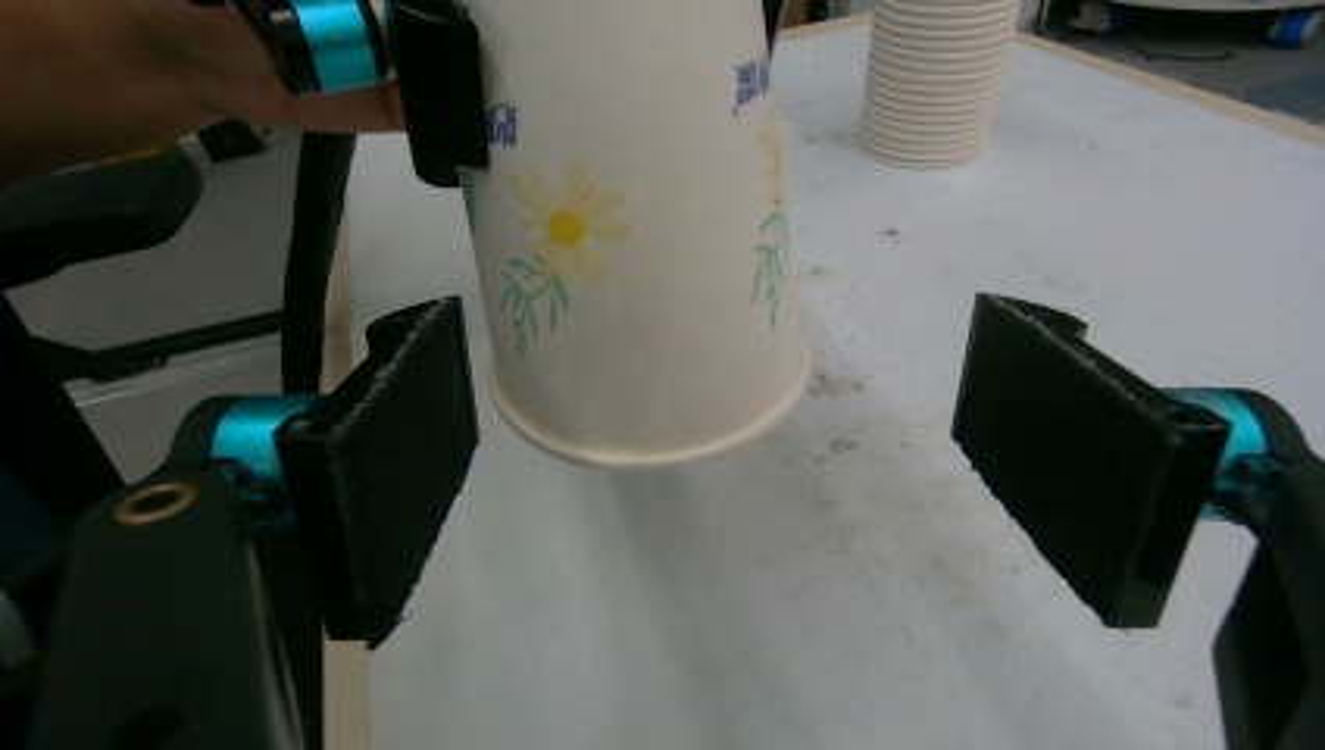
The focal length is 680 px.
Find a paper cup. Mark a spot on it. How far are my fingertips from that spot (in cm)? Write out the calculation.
Where the fingertips would meet: pixel (715, 426), depth ≈ 11.2 cm
Paper cup: pixel (632, 229), depth ≈ 10.9 cm
Forward = object depth - fingertip depth = 10.9 - 11.2 = -0.3 cm
Right of the fingertips ≈ -1.3 cm
Down from the fingertips ≈ -3.2 cm
Total distance = √(forward² + right² + down²) = √((-0.3)² + (-1.3)² + (-3.2)²) = 3.5 cm
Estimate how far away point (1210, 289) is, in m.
0.279
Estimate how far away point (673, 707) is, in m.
0.175
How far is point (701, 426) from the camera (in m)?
0.128
